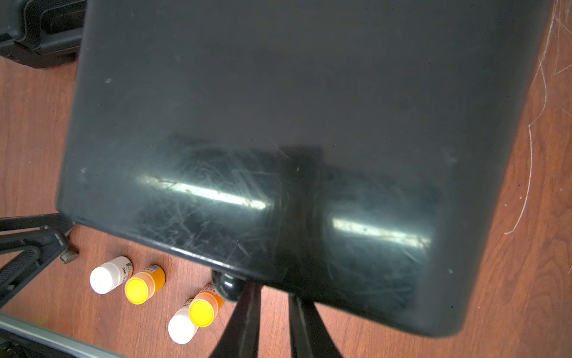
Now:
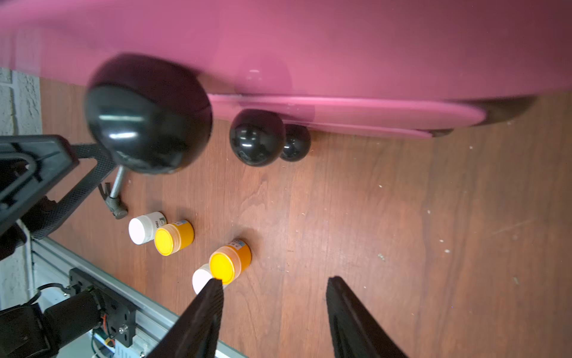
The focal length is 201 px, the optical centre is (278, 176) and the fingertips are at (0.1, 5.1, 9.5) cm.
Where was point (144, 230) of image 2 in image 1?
[111, 280]
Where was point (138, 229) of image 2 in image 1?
[103, 278]
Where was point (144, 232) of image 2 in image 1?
[112, 281]
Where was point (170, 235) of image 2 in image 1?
[146, 285]
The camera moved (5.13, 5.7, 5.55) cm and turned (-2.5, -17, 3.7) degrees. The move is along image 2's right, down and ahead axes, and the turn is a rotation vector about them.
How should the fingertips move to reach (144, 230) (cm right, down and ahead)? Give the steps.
In image 1: (111, 280)
Lens distortion: small
With the camera's turn undone = (111, 280) rotated by (2.5, 17, -3.7) degrees = (201, 260)
Parallax in x = 201 - 144 = 57 px
Pixels from centre = 201 - 278 = -77 px
Depth = (focal length × move right - pixels from centre × move ahead) / parallax = (201 × 5.13 - (-77) × 5.55) / 57 = (1031.13 - (-427.35)) / 57 = 1458.48 / 57 = 25.6 cm
Right of the camera ≈ -17.2 cm
Down from the camera ≈ 6.4 cm
From the fingertips = (right, down, depth) - fingertips = (-17.2, 6.4, 25.6) - (0.1, 5.1, 9.5) = (-17.3, 1.3, 16.1) cm
Between the fingers? no
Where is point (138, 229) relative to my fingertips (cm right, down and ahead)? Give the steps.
In image 1: (103, 278)
Lens distortion: small
With the camera's turn undone = (103, 278) rotated by (2.5, 17, -3.7) degrees = (195, 258)
Parallax in x = 195 - 138 = 57 px
Pixels from centre = 195 - 278 = -83 px
Depth = (focal length × move right - pixels from centre × move ahead) / parallax = (201 × 5.13 - (-83) × 5.55) / 57 = (1031.13 - (-460.65)) / 57 = 1491.78 / 57 = 26.2 cm
Right of the camera ≈ -18.4 cm
Down from the camera ≈ 6.4 cm
From the fingertips = (right, down, depth) - fingertips = (-18.4, 6.4, 26.2) - (0.1, 5.1, 9.5) = (-18.5, 1.3, 16.7) cm
Between the fingers? no
